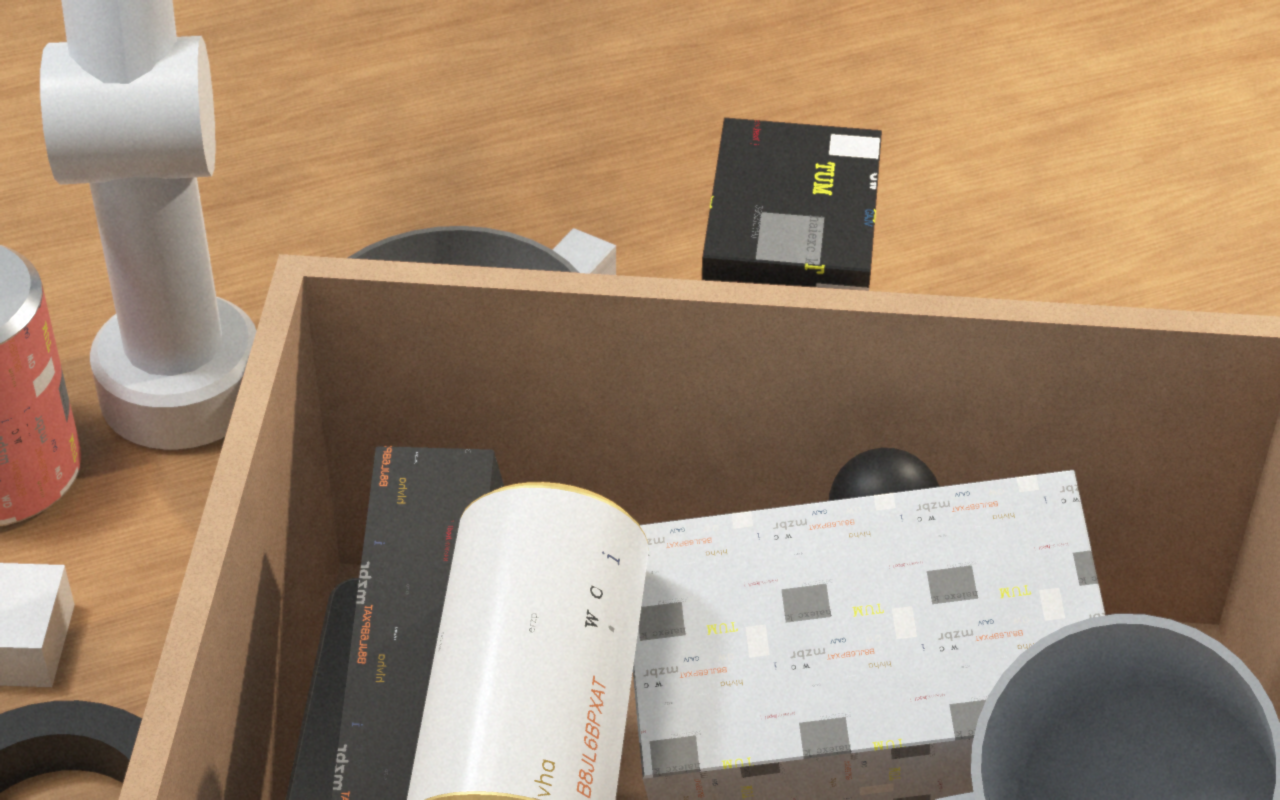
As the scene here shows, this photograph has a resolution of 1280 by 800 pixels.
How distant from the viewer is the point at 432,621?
82.6 centimetres

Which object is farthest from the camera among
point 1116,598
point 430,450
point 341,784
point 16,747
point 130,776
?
point 1116,598

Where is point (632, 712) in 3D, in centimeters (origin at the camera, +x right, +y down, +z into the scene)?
(-0.3, 12.8, 95.7)

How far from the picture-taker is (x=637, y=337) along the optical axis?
903 mm

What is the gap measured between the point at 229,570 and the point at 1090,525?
14.14 inches

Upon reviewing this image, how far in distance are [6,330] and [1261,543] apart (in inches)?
20.22

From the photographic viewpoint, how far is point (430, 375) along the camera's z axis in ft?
3.043

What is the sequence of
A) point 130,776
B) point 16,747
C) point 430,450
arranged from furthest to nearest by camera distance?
1. point 16,747
2. point 430,450
3. point 130,776

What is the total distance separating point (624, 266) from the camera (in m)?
1.156

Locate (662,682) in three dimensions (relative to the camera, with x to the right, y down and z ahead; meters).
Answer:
(0.008, 0.097, 0.801)

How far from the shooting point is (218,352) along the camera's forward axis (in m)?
1.060

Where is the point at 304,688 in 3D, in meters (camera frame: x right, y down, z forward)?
(-0.136, 0.117, 0.952)

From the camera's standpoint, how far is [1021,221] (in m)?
1.182

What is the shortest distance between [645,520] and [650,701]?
0.614 ft

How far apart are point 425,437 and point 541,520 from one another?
18.7 cm

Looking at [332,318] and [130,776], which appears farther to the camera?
[332,318]

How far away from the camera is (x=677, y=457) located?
94.9 centimetres

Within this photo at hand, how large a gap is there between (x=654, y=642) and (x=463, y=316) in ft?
0.546

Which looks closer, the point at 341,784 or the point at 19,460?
the point at 341,784

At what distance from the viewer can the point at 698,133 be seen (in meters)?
1.231

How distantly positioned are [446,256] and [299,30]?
255 millimetres

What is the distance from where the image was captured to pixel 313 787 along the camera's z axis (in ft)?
2.638
